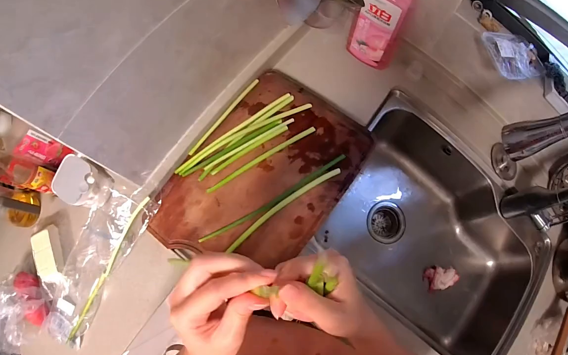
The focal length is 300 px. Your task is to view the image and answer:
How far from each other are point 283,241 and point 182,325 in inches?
12.68

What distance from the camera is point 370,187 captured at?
775 mm

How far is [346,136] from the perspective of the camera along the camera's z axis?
0.547 m

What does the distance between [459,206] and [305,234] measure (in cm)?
52.2

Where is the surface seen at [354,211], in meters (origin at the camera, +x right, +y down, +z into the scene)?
(0.179, 0.085, 0.757)

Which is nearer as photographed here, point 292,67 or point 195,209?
point 195,209

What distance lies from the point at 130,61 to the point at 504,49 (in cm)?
59.7

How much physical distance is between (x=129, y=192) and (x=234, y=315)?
0.371 meters

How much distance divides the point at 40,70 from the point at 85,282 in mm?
455

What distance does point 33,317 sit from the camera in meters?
0.413

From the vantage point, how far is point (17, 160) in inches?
16.52

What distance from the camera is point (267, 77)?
1.922ft

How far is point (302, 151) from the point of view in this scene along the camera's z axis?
0.549 meters

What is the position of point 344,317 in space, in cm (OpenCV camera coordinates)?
(4.9, 10.7, 21.5)

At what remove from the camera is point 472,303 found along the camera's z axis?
689 millimetres

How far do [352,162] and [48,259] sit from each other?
2.077ft

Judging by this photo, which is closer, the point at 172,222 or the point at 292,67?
the point at 172,222

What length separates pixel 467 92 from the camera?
1.925ft

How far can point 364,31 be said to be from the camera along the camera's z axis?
21.72 inches

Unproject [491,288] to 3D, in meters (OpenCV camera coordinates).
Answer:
(0.639, 0.303, 0.711)
